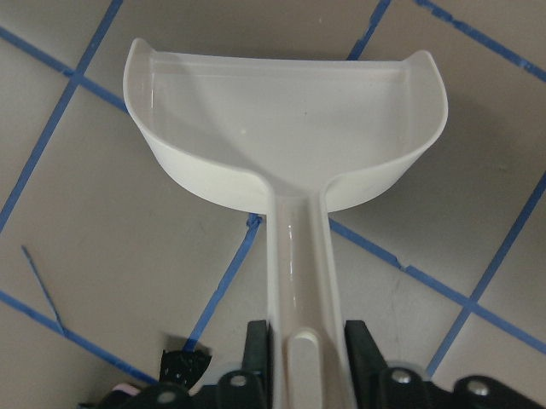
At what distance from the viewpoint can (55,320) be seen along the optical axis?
0.424 m

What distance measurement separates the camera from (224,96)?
1.031 feet

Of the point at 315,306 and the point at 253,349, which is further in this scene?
the point at 315,306

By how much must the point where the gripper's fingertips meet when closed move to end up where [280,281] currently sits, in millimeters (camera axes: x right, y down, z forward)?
(-10, -26, 2)

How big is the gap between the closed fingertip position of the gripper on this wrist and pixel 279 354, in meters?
0.031

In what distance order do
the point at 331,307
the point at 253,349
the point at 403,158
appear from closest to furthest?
the point at 253,349
the point at 331,307
the point at 403,158

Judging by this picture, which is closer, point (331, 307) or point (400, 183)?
point (331, 307)

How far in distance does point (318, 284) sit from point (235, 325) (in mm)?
285

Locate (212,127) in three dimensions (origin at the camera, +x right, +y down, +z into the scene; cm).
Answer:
(-4.8, -6.0, 30.2)

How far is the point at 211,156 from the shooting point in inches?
11.51

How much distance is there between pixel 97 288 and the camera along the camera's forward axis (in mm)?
423

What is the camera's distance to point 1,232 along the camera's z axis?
420 mm

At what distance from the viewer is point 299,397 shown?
0.105m

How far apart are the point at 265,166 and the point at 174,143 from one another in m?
0.069

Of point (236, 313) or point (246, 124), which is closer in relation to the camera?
point (246, 124)

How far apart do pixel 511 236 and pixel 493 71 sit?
174 mm

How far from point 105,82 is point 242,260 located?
0.235 m

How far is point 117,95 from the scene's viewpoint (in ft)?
1.356

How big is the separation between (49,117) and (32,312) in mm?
209

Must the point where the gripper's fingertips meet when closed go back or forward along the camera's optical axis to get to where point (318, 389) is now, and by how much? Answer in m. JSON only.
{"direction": "back", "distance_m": 0.029}

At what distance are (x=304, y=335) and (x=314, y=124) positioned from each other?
0.202m

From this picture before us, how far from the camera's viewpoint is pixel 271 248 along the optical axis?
174 millimetres

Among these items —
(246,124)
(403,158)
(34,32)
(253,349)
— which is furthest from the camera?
(34,32)

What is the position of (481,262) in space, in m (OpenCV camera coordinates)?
(0.219, 0.059, 0.419)

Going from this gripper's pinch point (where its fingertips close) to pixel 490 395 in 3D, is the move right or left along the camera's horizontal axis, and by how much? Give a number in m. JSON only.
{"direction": "right", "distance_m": 0.043}

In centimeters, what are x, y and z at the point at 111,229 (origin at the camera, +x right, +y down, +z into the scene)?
(-17.4, 2.5, 42.0)

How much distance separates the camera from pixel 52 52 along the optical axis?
1.344 ft
